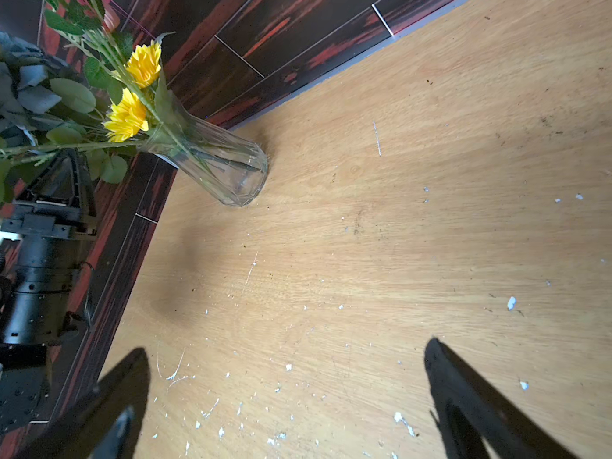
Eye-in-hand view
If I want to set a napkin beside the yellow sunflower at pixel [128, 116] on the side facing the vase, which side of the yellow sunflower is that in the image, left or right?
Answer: Right
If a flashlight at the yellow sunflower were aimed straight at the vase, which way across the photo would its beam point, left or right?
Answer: Right
